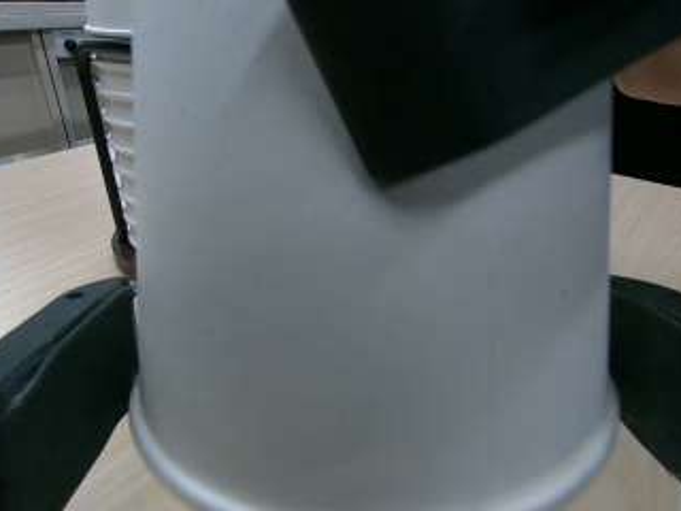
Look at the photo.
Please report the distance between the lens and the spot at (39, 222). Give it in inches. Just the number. 13.1
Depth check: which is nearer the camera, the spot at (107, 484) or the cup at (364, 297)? cup at (364, 297)
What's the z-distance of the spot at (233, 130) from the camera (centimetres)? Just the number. 5.6
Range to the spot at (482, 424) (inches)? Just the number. 2.2
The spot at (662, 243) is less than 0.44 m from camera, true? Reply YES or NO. YES.
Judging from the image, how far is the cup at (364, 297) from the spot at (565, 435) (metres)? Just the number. 0.035
